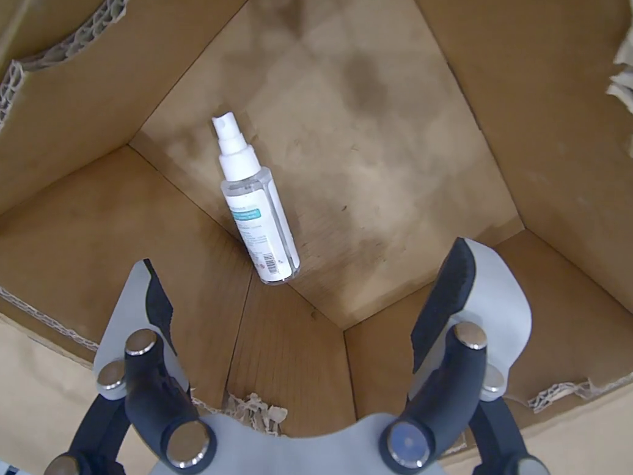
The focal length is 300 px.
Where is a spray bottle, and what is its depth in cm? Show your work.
Pixel: (248, 188)
Opposite edges: (223, 115), (282, 282)
Size in pixels = sqrt((282 - 223)^2 + (282 - 115)^2) = 177 px
Actual size ≈ 13.8 cm
Distance from the camera = focal length * actual size / size in pixels = 300 * 13.8 / 177 = 23.4 cm
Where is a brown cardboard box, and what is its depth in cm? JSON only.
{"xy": [333, 51], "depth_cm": 20.2}
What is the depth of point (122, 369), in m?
0.075
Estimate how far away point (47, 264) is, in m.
0.133
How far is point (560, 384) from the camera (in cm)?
18.1
